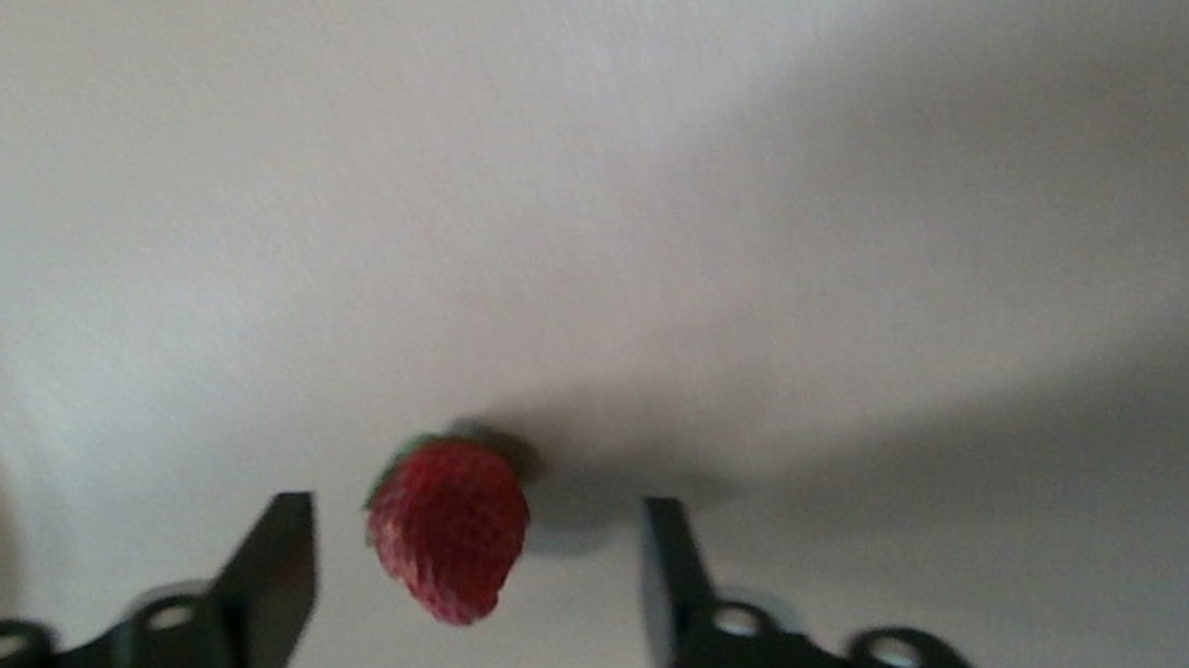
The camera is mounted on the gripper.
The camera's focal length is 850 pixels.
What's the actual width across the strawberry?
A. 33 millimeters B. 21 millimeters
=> A
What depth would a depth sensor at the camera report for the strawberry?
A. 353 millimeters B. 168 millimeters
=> B
